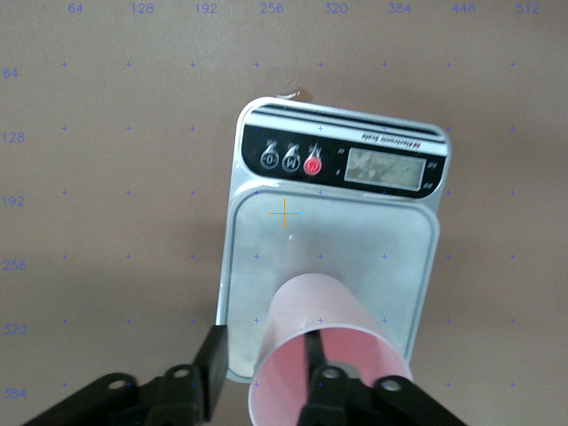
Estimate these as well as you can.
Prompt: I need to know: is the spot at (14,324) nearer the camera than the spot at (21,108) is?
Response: No.

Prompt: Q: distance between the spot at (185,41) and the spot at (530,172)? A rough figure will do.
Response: 27 cm.

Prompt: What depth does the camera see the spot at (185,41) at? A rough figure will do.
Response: 23 cm.

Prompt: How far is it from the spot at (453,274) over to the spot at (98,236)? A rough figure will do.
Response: 28 cm.

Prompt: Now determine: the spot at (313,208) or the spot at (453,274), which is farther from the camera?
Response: The spot at (453,274).

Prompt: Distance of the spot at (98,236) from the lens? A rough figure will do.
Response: 25 cm.

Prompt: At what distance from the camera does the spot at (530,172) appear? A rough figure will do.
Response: 26 cm.

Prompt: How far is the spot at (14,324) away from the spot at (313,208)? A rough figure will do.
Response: 25 cm.

